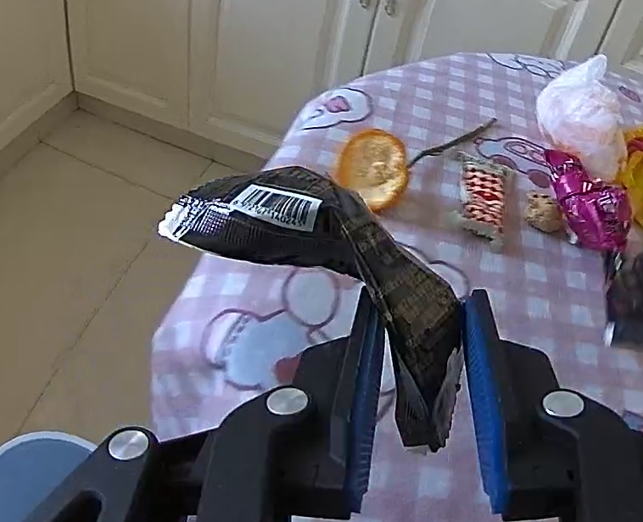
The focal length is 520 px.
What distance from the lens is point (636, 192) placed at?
0.286 metres

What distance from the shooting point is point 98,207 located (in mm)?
1177

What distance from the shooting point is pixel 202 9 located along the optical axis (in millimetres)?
1007

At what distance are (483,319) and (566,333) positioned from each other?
158 mm

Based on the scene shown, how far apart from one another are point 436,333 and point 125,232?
3.737ft

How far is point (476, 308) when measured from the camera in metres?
0.108

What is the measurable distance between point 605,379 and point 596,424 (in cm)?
17.7

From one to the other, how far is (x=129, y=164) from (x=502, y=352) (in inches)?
52.04

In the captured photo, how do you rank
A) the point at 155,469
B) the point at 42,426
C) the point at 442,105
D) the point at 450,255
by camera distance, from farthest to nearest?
the point at 42,426
the point at 442,105
the point at 450,255
the point at 155,469

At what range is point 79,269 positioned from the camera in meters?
1.058

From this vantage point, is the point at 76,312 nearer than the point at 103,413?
No

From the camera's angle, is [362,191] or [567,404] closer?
[567,404]

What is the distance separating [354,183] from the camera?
10.86 inches

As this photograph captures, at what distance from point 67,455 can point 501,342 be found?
2.225ft

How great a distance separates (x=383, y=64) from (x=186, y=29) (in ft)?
1.496

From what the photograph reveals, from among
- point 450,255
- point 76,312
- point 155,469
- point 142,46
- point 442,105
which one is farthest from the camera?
point 142,46

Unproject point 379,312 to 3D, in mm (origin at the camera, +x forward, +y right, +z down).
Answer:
(110, 12, 11)

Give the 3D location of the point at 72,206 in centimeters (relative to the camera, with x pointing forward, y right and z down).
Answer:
(116.1, -60.5, -10.7)

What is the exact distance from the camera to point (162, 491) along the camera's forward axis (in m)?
0.074

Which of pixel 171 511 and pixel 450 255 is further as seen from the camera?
pixel 450 255

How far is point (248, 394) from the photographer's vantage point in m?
0.201

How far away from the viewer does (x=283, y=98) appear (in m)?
1.102

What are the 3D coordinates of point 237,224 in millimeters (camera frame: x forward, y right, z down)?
(117, -19, -8)
